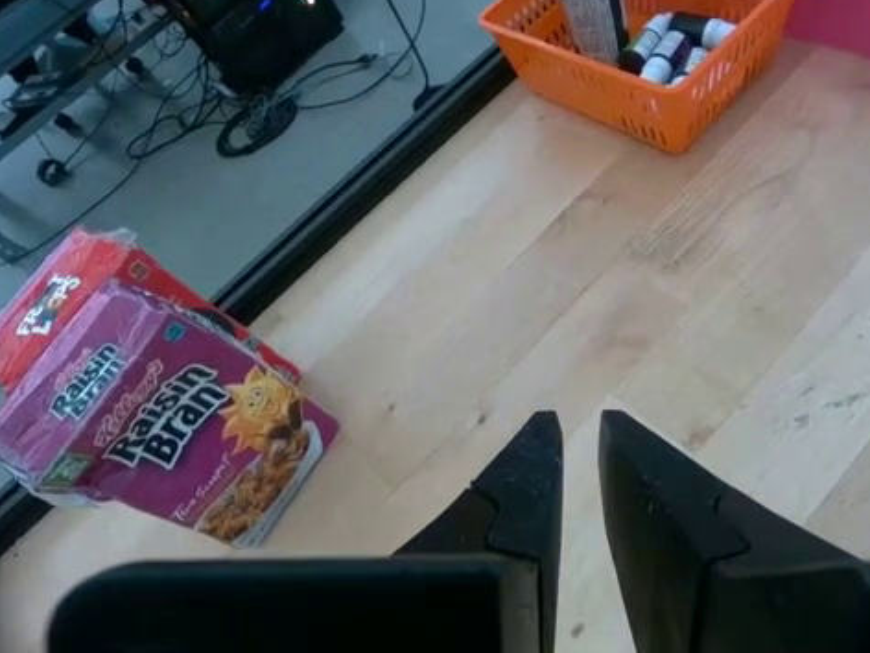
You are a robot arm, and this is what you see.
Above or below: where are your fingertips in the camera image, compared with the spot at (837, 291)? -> below
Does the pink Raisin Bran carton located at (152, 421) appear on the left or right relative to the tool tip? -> left
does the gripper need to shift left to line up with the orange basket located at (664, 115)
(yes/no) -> no
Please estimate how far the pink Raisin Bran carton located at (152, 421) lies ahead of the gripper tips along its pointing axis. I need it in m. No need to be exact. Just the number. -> 0.10
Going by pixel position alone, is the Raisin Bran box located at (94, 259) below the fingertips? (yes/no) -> no
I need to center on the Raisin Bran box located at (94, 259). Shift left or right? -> left
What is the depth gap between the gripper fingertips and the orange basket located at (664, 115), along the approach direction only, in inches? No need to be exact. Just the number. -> 9
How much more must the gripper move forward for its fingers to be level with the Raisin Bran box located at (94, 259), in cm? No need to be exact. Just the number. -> 14
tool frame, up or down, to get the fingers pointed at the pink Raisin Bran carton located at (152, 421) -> down
